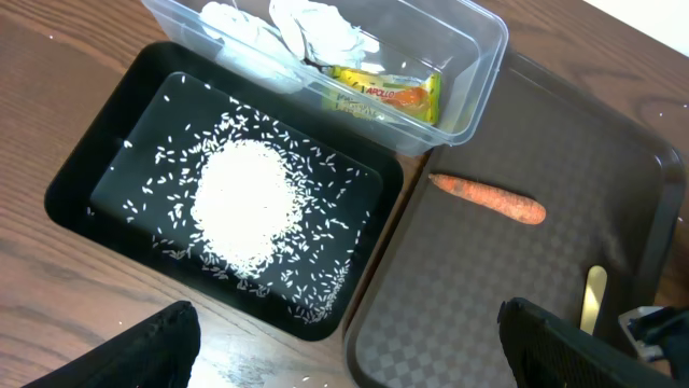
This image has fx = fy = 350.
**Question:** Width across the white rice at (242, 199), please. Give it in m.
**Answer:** I'd estimate 0.099 meters.

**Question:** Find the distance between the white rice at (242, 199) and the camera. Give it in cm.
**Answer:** 34.6 centimeters, roughly.

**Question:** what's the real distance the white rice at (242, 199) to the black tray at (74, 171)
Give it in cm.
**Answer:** Somewhere around 14.3 centimeters.

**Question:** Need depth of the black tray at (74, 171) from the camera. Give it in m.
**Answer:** Roughly 0.300 meters.

